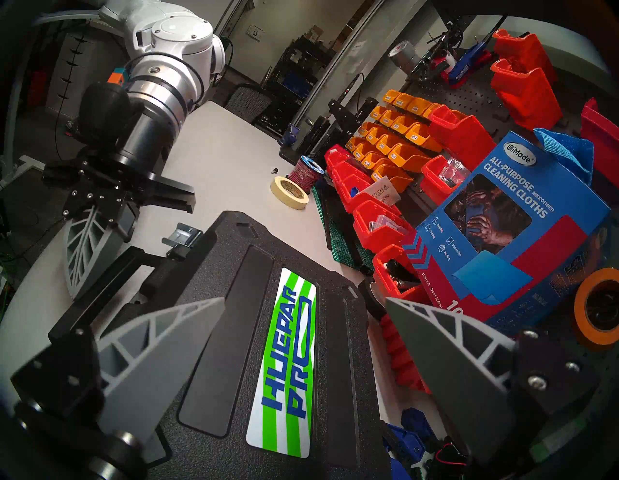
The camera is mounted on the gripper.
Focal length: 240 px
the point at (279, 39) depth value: 156.0 inches
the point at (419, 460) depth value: 9.6 inches
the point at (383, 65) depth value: 50.9 inches
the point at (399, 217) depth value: 24.1 inches
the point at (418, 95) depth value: 32.1 inches
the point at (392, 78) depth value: 48.6 inches
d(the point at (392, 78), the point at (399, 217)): 43.0 inches
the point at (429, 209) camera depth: 23.4 inches
